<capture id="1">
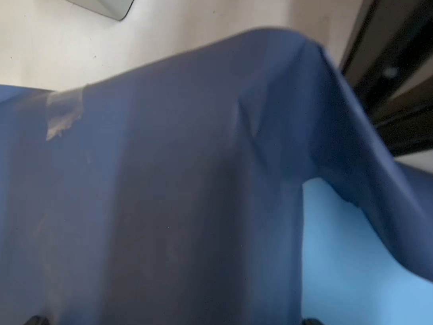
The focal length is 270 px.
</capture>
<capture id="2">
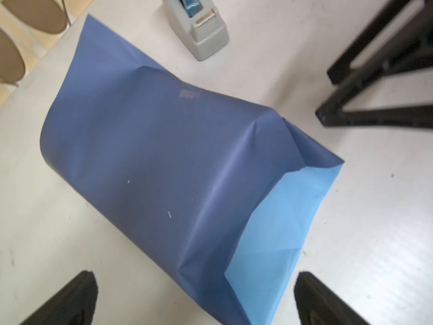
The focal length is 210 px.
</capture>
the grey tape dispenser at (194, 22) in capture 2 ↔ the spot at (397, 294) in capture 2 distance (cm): 32.3
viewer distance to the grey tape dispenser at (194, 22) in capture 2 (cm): 25.9
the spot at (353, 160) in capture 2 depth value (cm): 21.6
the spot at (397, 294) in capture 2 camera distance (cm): 17.7
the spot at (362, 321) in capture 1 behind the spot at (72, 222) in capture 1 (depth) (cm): 2.3
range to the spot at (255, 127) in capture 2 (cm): 16.6
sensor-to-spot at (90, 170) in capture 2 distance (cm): 17.9
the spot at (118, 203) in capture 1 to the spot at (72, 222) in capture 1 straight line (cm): 2.2
